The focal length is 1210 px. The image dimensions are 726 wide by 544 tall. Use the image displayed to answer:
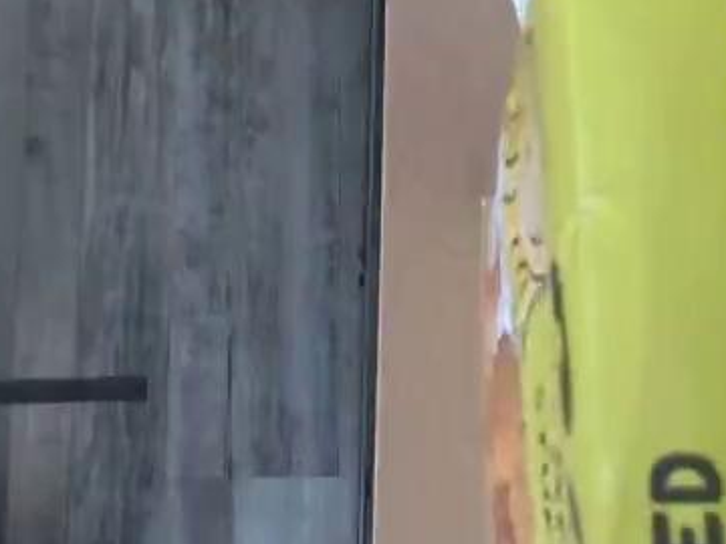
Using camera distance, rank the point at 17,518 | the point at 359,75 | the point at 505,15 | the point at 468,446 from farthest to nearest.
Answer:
1. the point at 359,75
2. the point at 17,518
3. the point at 505,15
4. the point at 468,446

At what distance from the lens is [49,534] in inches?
37.61

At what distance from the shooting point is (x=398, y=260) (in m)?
0.273

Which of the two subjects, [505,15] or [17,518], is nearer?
[505,15]

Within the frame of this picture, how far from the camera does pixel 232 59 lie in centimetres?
102.9

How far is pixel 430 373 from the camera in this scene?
0.880ft

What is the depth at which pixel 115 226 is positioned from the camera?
3.285 ft

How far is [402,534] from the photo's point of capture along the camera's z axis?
0.261 meters

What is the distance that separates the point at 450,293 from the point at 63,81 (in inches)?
31.94

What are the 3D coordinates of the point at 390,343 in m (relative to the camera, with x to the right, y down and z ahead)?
(0.006, 0.016, 0.269)

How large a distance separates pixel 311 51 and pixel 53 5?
0.211 m

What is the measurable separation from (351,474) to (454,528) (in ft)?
2.340

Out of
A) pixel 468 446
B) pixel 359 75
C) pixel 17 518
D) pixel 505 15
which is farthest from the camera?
pixel 359 75

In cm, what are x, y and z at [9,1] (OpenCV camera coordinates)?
(-28.5, -21.9, 103.7)

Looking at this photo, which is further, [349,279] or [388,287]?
[349,279]

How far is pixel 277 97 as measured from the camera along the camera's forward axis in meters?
1.023

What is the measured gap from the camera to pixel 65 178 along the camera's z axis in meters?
1.009

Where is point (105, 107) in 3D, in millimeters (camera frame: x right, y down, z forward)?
(-207, -132, 1020)

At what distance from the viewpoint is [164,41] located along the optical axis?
3.383 feet

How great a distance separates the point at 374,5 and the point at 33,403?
0.426m

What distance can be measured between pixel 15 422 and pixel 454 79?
76.5 cm

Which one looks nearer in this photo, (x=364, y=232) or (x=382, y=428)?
(x=382, y=428)

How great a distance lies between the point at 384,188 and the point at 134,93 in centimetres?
77.9
